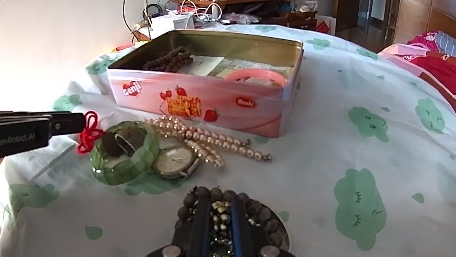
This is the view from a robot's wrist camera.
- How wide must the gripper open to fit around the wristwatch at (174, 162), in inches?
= 1.4
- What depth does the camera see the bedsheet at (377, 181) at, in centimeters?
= 15.1
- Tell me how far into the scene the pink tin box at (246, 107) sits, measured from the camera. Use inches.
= 7.4
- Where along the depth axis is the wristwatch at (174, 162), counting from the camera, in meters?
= 0.171
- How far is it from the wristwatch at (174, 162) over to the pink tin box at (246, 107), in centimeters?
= 7.3
